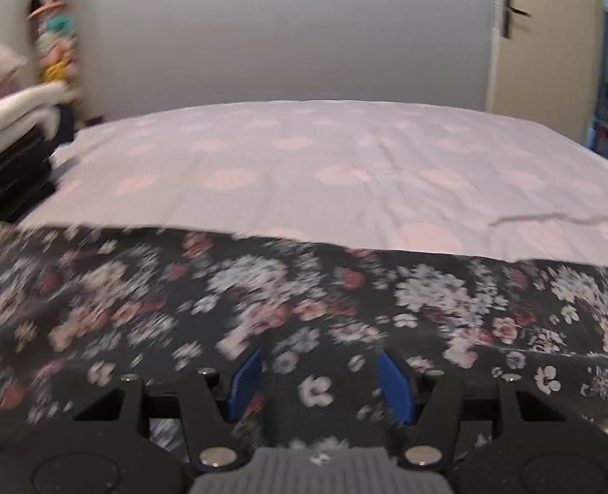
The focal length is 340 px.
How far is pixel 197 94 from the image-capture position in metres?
1.71

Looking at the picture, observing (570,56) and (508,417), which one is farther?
(570,56)

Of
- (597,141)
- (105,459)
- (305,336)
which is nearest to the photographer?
(105,459)

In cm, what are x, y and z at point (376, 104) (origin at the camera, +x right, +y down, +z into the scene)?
(20.5, -41.5, 93.5)

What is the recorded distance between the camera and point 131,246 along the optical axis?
303 millimetres

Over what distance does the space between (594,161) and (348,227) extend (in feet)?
2.39

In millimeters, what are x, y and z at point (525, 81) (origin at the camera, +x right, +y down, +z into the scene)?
(1193, -936, 1472)

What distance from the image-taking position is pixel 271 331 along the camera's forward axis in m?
0.20

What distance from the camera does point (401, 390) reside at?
0.294 feet

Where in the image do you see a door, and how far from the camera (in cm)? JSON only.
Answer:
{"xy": [542, 38], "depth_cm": 131.8}

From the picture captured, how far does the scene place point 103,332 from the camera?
0.712 feet

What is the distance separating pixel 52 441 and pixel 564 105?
7.622 feet

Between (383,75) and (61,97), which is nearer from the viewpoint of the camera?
(61,97)

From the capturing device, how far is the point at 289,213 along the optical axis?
0.36 meters

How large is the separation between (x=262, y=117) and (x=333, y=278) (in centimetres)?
62.9

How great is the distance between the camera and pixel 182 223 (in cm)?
35.3

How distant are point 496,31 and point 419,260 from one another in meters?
1.85

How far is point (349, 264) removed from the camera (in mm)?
259
